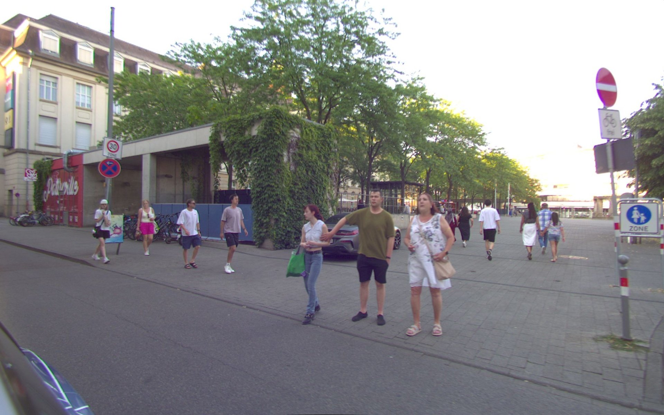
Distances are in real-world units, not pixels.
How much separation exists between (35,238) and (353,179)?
41.0 m

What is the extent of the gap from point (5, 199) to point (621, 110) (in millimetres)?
52921

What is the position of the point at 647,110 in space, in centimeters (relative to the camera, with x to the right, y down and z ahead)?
(1375, -400, 1478)

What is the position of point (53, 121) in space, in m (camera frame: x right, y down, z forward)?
(-31.01, -9.37, 39.16)

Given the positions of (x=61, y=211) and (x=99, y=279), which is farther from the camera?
(x=61, y=211)

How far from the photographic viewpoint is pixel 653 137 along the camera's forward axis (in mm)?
13387

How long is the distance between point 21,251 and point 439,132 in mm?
29908

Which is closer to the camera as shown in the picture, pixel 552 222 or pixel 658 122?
pixel 552 222

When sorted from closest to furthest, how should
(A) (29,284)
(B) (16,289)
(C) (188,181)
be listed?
(B) (16,289)
(A) (29,284)
(C) (188,181)

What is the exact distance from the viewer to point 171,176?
1961 centimetres

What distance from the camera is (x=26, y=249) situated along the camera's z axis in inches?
521

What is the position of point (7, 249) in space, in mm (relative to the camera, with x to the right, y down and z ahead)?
(-12234, 1603, 13235)

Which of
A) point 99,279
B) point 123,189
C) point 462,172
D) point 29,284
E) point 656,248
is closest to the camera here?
point 29,284

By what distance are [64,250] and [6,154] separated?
38070mm

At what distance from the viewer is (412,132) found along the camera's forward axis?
19.3 metres

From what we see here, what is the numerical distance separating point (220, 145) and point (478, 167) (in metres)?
33.1

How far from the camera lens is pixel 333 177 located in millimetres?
15552

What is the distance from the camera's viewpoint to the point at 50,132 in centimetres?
3890

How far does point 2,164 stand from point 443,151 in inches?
1902

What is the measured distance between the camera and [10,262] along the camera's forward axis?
9.93m

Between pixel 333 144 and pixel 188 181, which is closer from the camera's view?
pixel 333 144

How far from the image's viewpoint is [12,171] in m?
37.3

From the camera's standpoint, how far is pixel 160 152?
17377 millimetres
